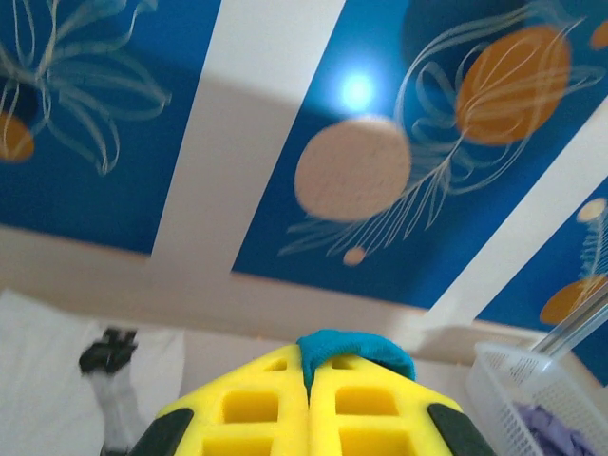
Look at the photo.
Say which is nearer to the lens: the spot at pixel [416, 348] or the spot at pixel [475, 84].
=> spot at pixel [475, 84]
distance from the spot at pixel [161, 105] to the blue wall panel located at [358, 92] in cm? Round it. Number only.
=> 24
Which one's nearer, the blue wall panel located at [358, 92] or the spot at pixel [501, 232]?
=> blue wall panel located at [358, 92]
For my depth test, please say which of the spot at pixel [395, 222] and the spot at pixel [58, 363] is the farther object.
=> spot at pixel [395, 222]
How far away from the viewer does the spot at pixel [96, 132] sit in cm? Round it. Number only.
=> 44
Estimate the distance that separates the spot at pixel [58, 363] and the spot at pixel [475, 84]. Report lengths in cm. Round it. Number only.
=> 62
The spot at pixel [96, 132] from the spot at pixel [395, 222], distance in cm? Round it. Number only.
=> 44
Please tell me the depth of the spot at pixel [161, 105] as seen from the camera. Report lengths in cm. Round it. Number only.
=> 44
